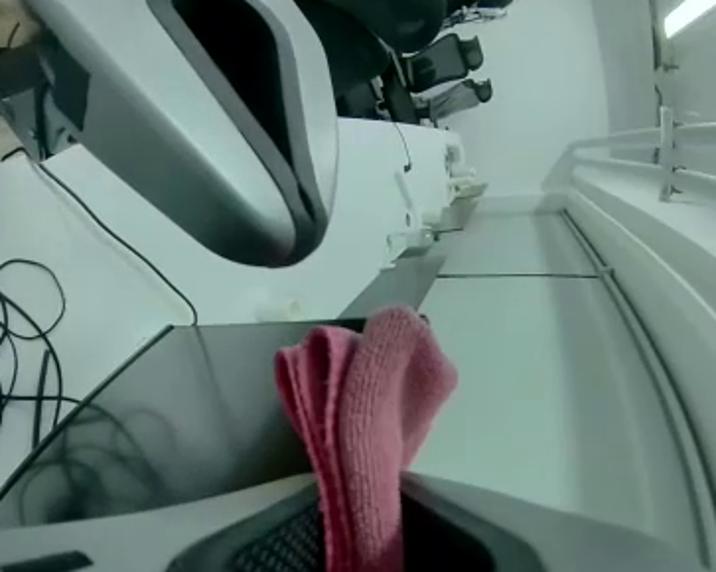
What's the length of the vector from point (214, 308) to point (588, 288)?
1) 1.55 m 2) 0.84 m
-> 1) 1.55 m
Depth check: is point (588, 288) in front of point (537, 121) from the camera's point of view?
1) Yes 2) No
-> 1) Yes
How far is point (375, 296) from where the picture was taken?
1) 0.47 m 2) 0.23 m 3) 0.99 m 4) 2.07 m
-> 3) 0.99 m
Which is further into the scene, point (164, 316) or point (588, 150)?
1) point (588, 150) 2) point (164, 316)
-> 1) point (588, 150)
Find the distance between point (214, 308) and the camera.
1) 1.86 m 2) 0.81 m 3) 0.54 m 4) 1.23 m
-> 3) 0.54 m
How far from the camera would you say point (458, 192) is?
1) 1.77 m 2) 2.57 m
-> 2) 2.57 m
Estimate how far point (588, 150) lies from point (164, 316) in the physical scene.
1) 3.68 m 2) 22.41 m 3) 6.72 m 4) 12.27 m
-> 1) 3.68 m
